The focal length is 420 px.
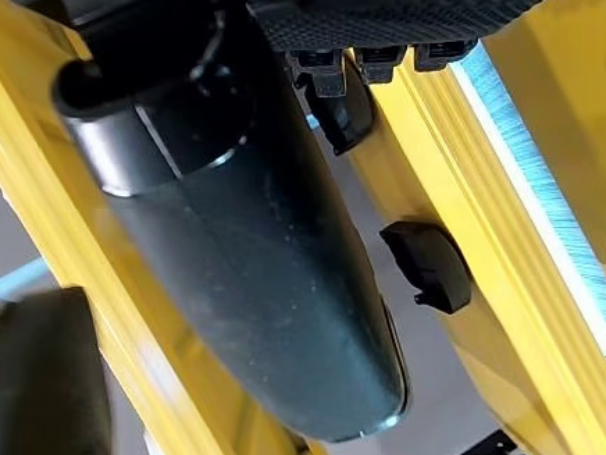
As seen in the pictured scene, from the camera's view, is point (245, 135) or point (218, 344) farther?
point (218, 344)

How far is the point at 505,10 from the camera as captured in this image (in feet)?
0.226

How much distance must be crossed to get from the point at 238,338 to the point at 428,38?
0.068 meters

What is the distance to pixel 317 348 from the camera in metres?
0.079

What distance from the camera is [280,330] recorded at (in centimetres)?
7.5

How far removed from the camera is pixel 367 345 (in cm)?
8.4

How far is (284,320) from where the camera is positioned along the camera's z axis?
2.90 inches

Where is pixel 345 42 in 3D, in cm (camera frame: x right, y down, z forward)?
(0.8, -3.7, 8.1)

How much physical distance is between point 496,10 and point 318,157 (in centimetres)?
4.0

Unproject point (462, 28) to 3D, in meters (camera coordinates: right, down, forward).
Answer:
(0.030, -0.038, 0.076)

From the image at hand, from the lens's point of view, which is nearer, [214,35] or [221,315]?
[214,35]

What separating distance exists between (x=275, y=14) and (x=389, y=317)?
0.065 meters

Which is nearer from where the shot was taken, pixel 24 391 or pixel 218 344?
pixel 24 391

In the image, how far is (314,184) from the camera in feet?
0.222

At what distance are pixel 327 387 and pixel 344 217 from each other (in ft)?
0.113

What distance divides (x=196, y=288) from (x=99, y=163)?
0.078 ft

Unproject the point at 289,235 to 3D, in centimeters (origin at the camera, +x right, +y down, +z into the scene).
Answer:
(-0.2, 0.1, 6.6)

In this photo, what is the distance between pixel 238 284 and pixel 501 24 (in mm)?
67

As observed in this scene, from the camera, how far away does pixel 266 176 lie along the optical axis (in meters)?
0.061

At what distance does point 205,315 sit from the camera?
0.074 metres

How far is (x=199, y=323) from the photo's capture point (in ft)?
0.250
